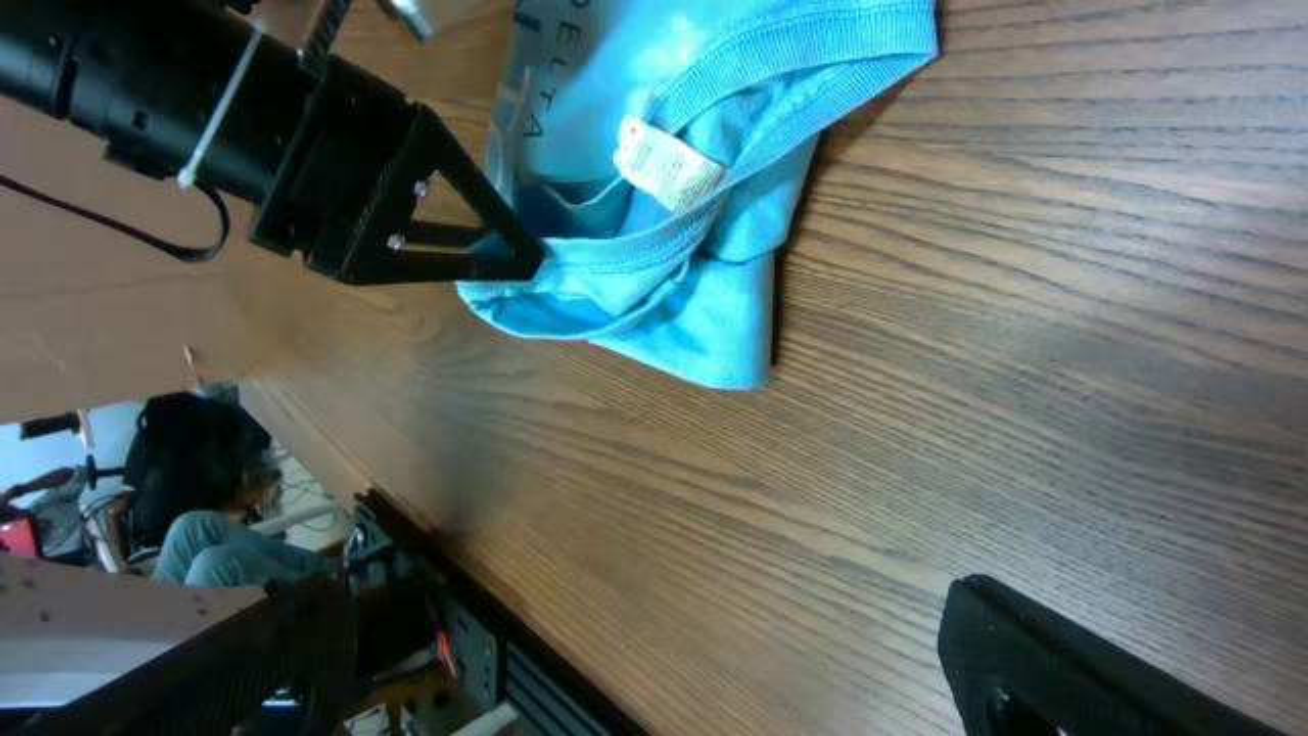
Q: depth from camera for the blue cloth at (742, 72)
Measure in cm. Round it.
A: Estimated at 25 cm.
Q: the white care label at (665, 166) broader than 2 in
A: Nope.
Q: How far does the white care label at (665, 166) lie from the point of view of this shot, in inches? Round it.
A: Estimated at 10 in.
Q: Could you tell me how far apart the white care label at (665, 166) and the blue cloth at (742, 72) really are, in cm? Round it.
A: I'd say 5 cm.
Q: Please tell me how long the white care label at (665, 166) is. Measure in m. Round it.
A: I make the white care label at (665, 166) about 0.04 m.
